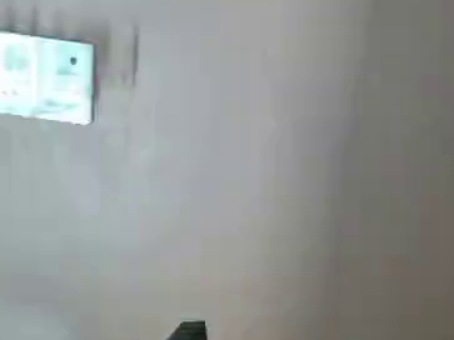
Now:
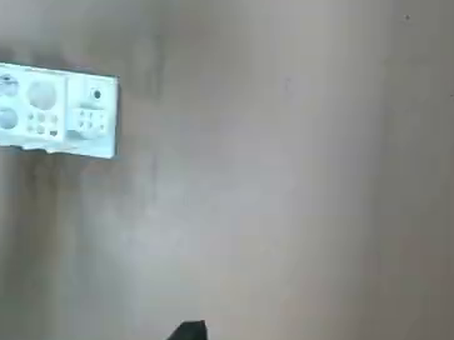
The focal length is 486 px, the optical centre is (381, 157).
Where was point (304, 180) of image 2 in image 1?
[272, 161]
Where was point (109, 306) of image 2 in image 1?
[73, 272]
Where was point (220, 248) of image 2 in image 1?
[186, 221]
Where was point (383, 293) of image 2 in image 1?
[342, 274]
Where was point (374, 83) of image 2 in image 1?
[346, 71]
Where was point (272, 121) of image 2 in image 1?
[244, 102]
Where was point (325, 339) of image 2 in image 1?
[283, 316]
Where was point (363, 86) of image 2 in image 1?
[335, 74]
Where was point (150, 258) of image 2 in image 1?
[117, 226]
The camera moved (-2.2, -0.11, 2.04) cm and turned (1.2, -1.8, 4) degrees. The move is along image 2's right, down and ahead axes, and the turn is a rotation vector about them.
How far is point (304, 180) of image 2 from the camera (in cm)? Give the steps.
Match in image 1: (272, 161)
Lens distortion: small
With the camera's turn undone = (272, 161) rotated by (-1.2, 1.8, -4) degrees = (289, 178)
Parallax in x = 289 - 304 = -15 px
Pixels from centre = 289 - 381 = -92 px
Depth = (focal length * move right - pixels from centre * move ahead) / parallax = (486 * (-2.2) - (-92) * 2.04) / (-15) = (-1069.2 - (-187.68)) / (-15) = -881.52 / (-15) = 58.8 cm
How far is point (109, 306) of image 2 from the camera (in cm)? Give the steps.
Match in image 1: (73, 272)
Lens distortion: small
With the camera's turn undone = (73, 272) rotated by (-1.2, 1.8, -4) degrees = (101, 301)
Parallax in x = 101 - 109 = -8 px, too small to triangulate
Estimated depth ~ 62.3 cm
